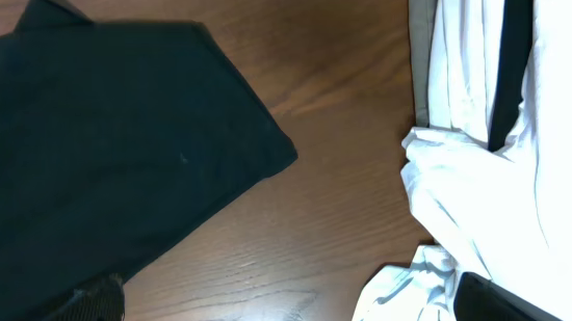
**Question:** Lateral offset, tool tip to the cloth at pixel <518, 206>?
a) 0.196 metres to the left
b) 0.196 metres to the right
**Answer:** b)

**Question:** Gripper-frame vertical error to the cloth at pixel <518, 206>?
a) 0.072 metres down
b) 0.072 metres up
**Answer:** a)

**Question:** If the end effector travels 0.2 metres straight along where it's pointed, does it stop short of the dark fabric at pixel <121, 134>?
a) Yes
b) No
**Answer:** a)

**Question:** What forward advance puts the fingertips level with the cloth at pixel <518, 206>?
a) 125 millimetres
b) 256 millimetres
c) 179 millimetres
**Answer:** c)

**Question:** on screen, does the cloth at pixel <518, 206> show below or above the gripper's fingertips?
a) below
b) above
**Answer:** b)

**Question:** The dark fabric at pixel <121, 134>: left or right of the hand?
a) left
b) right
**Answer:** a)

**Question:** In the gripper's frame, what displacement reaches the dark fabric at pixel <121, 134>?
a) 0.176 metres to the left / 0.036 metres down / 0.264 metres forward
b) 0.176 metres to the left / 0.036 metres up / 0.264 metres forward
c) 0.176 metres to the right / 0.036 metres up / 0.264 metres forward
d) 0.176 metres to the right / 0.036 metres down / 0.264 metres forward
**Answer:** a)

